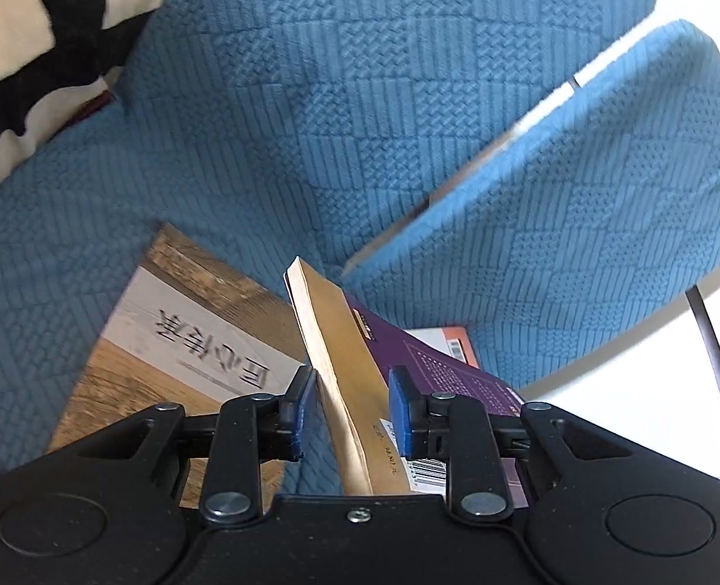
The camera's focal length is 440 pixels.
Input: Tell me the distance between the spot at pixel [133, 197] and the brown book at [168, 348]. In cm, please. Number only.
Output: 15.8
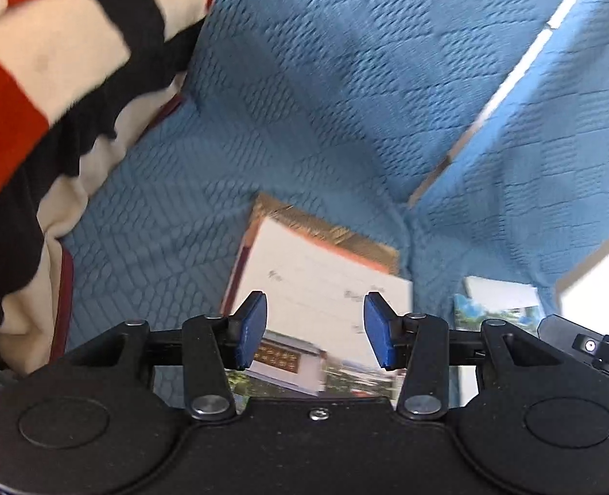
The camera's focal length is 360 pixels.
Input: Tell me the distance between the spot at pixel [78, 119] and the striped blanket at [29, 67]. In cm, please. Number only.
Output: 6.8
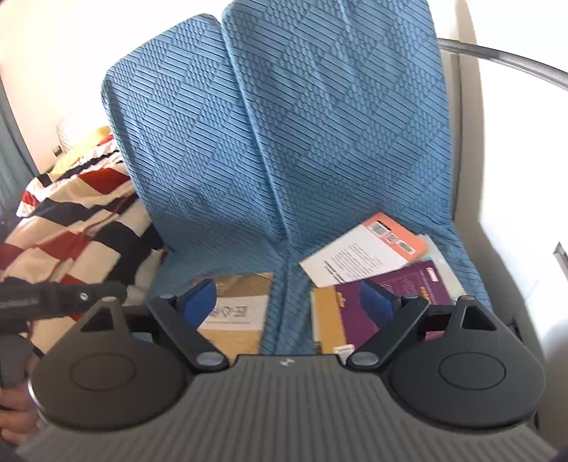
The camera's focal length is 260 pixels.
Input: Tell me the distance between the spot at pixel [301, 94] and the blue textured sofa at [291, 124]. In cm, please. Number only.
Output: 5.3
